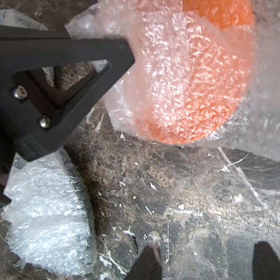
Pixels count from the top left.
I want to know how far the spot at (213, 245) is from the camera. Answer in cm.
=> Depth: 23.8 cm.
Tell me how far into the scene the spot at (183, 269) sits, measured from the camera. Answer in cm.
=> It's about 26.8 cm away.
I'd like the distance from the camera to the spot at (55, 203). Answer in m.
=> 0.322 m from the camera.
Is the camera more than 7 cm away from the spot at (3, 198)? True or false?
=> true
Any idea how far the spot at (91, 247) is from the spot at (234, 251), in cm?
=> 16.9 cm
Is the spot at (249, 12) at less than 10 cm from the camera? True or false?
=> false
